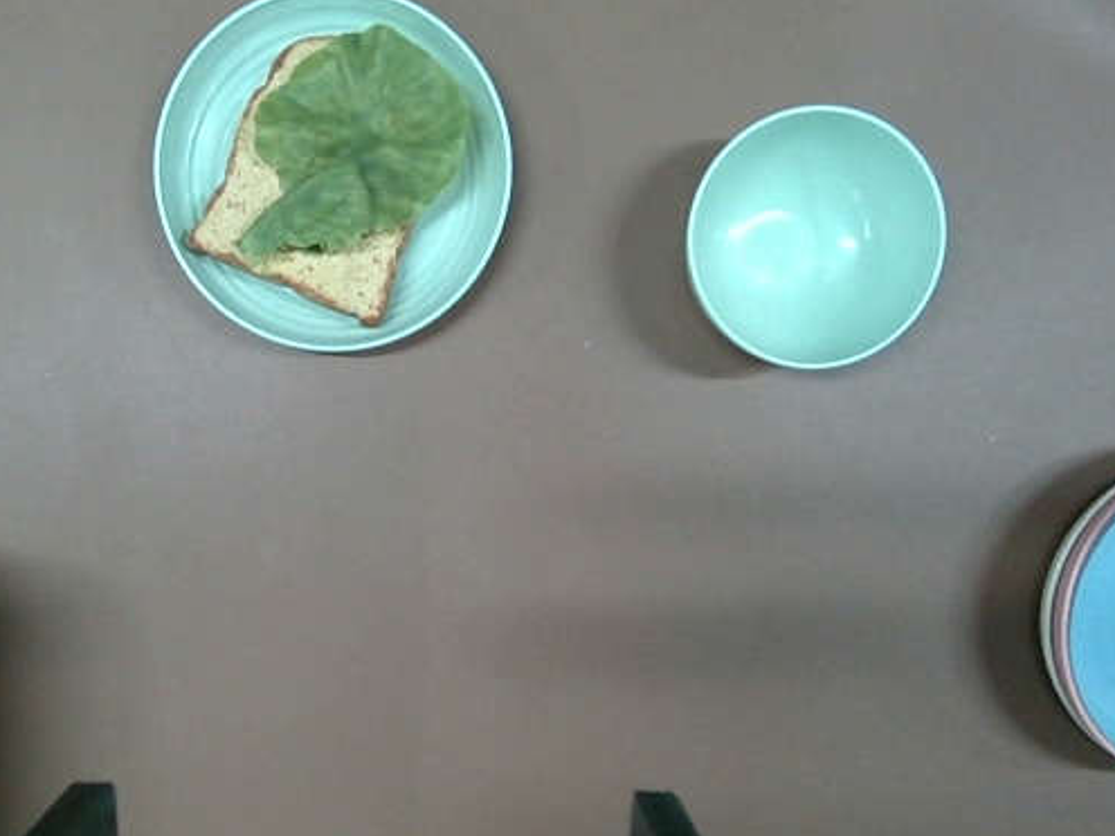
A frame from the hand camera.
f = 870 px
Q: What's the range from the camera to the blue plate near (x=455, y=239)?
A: 19.5 inches
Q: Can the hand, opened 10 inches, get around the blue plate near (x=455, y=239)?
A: yes
